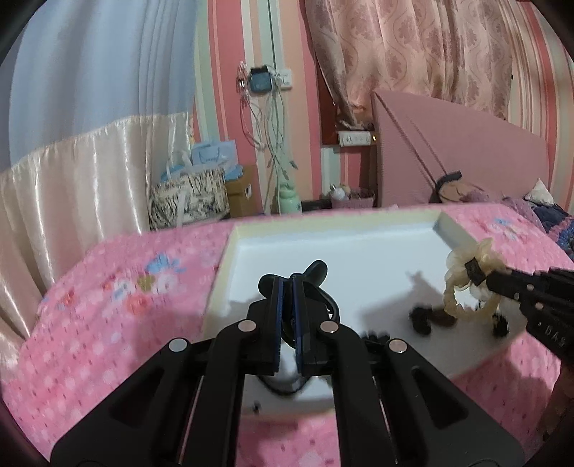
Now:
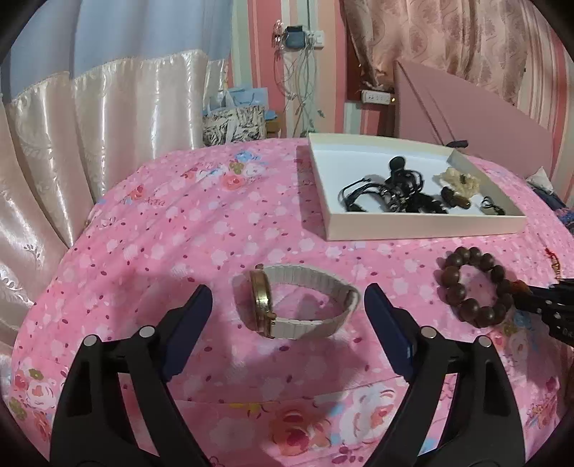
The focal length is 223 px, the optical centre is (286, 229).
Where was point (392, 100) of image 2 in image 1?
[372, 138]
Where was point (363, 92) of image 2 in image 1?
[340, 133]
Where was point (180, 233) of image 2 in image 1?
[86, 367]
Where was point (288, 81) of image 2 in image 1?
[257, 130]
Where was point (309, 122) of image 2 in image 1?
[283, 175]
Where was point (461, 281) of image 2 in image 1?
out of view
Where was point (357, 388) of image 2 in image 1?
out of view
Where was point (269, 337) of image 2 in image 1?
out of view
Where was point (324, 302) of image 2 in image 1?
out of view
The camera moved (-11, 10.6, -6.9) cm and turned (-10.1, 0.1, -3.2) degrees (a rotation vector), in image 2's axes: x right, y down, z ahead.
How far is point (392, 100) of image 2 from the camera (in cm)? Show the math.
Same point in image 1: (372, 138)
Lens distortion: too large to triangulate
Depth ≈ 85.2 cm
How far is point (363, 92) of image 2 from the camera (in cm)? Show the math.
Same point in image 1: (340, 133)
Lens distortion: too large to triangulate
Depth ≈ 85.9 cm
